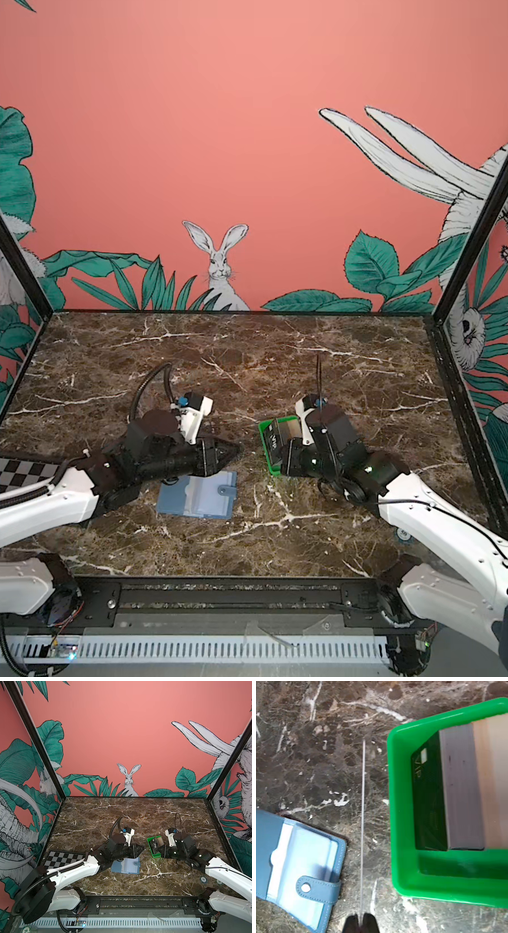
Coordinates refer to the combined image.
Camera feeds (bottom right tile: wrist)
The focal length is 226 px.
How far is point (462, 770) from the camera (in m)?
0.163
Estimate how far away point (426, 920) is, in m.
0.201
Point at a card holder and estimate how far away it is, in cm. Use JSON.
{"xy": [291, 867], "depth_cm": 27.9}
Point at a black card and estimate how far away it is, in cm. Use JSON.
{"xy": [428, 797], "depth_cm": 18.4}
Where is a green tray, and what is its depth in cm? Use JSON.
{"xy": [397, 816], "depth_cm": 18.9}
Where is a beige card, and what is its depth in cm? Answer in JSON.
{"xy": [502, 784], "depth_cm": 14.9}
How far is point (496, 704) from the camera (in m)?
0.159
